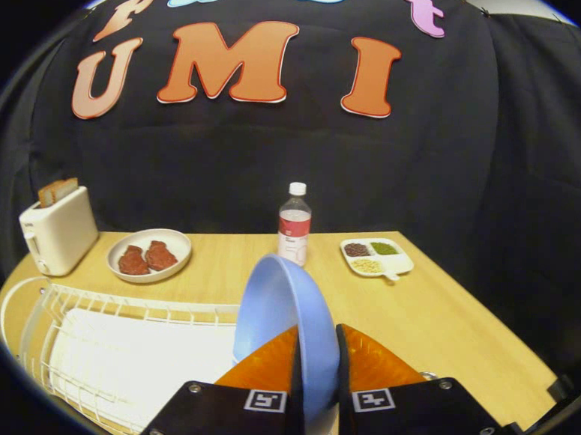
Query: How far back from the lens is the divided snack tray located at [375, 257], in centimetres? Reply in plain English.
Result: The divided snack tray located at [375, 257] sits 50.4 cm from the camera.
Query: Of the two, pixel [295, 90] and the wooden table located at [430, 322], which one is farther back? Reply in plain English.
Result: As for pixel [295, 90] and the wooden table located at [430, 322], the farther away is pixel [295, 90].
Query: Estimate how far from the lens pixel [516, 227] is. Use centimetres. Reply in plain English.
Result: Pixel [516, 227] sits 56.1 cm from the camera.
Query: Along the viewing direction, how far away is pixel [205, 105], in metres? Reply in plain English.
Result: Pixel [205, 105] has a depth from the camera of 0.548 m.
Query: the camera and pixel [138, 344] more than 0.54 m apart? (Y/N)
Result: N
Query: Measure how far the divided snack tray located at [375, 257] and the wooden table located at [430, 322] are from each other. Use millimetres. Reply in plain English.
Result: The segment joining the divided snack tray located at [375, 257] and the wooden table located at [430, 322] has a length of 210 mm.
